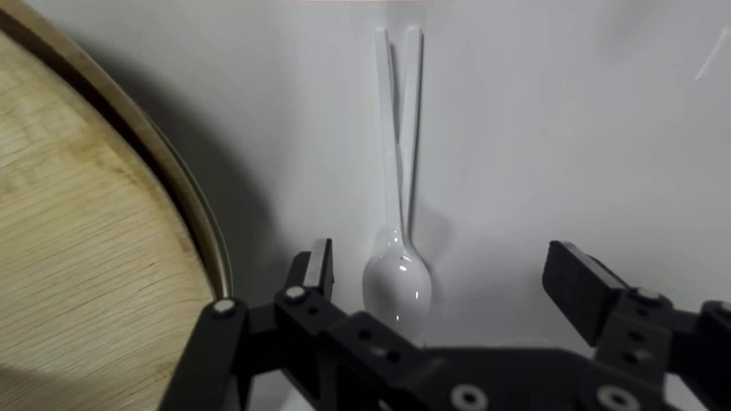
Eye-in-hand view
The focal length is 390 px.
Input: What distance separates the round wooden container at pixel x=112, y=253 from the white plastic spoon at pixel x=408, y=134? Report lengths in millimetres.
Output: About 156 mm
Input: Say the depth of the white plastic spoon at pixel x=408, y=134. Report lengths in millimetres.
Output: About 196 mm
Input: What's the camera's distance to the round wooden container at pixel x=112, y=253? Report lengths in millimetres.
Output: About 190 mm
